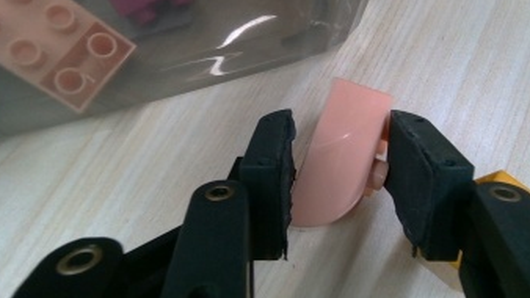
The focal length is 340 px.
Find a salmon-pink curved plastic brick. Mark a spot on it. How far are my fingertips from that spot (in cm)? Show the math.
Where the fingertips would meet: at (340, 145), depth ≈ 11.4 cm
Salmon-pink curved plastic brick: at (336, 174), depth ≈ 9.6 cm
Ahead = object depth - fingertip depth = 9.6 - 11.4 = -1.8 cm
Right of the fingertips ≈ -0.3 cm
Down from the fingertips ≈ 0.7 cm
Distance = √(ahead² + right² + down²) = √((-1.8)² + (-0.3)² + 0.7²) = 2.0 cm
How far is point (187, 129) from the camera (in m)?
0.14
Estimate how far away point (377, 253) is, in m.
0.12
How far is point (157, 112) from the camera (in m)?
0.14
